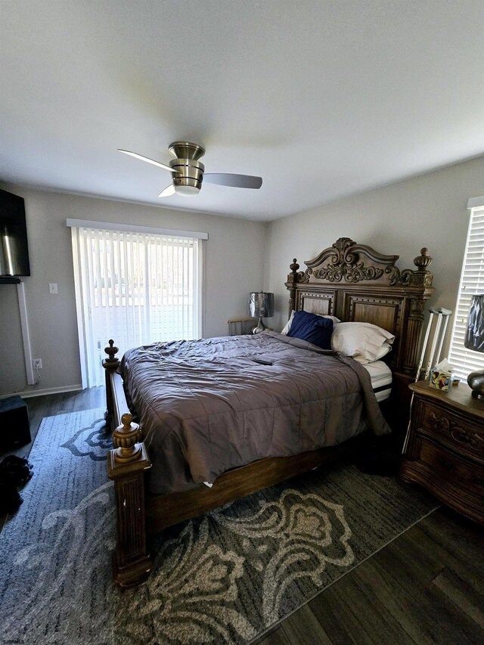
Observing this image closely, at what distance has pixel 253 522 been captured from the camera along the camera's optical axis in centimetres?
161

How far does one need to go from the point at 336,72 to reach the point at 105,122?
4.43ft

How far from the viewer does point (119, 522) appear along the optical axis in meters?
1.21

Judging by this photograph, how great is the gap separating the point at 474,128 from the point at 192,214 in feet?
10.2

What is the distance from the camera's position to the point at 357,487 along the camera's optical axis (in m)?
1.90

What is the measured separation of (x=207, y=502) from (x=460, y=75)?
2486 millimetres

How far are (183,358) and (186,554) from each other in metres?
1.37

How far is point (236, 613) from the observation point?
3.80ft

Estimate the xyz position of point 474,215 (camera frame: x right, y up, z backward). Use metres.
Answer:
(1.79, 0.82, -2.06)

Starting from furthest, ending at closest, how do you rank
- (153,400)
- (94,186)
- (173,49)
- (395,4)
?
(94,186) > (153,400) > (173,49) > (395,4)

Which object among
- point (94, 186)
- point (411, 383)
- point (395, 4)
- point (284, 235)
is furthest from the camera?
point (284, 235)

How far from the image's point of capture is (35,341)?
3.20 metres

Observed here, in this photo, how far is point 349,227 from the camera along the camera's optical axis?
3.10 meters

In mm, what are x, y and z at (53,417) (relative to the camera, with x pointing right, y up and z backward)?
(-1950, -977, -2775)

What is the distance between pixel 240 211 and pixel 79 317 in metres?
2.54

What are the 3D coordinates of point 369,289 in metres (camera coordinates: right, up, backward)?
(1.27, 0.32, -2.67)

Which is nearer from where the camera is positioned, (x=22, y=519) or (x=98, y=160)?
(x=22, y=519)

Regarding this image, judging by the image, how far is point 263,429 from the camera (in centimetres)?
164

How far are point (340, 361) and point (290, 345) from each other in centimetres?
68

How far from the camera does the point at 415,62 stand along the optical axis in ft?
3.82

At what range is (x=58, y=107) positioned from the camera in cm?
152

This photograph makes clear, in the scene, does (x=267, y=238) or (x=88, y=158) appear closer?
(x=88, y=158)
